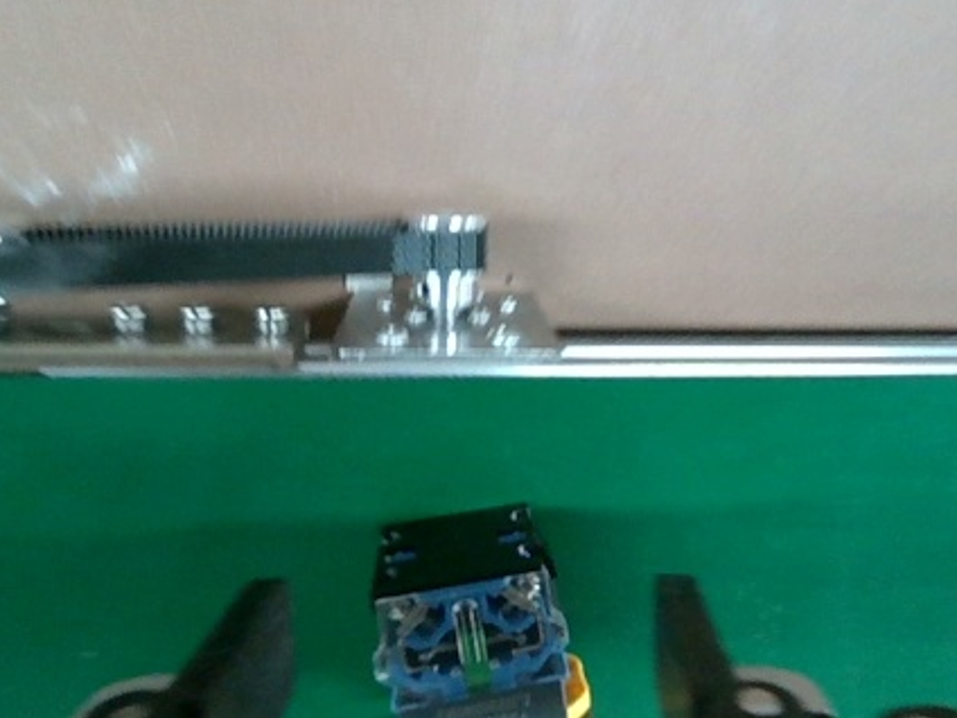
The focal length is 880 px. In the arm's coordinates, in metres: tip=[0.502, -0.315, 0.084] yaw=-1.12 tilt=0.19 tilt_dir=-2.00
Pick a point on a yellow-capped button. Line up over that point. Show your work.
Yellow-capped button: at (475, 660)
Spot straight below the gripper: (472, 605)
Error right in the image ≈ -0.001 m
Error up in the image ≈ -0.009 m
Image right, in the arm's axes = (cos(yaw), sin(yaw)) = (cos(-1.12), sin(-1.12)) = (0.436, -0.900)
Image up, in the arm's axes = (-sin(yaw), cos(yaw)) = (0.900, 0.436)
Move = error right × image right + error up × image up = -0.001 × (0.436, -0.900) + (-0.009) × (0.900, 0.436) = (-0.009, -0.003) m
New position = tip + move = (0.502, -0.315) + (-0.009, -0.003) = (0.493, -0.318) m
Length of the move = √((-0.009)² + (-0.003)²) = 0.009 m
Lined up before moving (within 0.02 m)? 0.009 < 0.02, so yes
